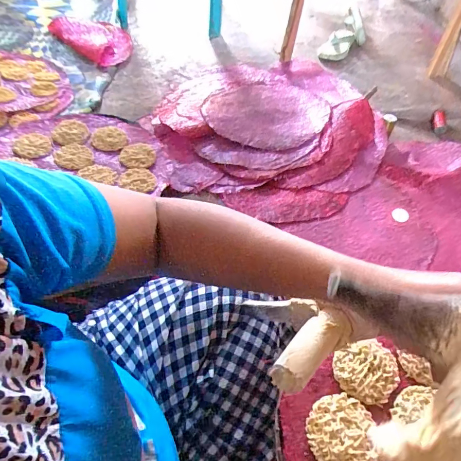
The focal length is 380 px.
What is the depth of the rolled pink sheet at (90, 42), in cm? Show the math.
Edge pixels: (55, 17), (125, 61)
Real span ≈ 28.7 cm
Span in the image = √((125 − 55)² + (61 − 17)²) = 83 px
Depth = focal length × real span / span in the image = 380 × 28.7 / 83 = 131.4 cm
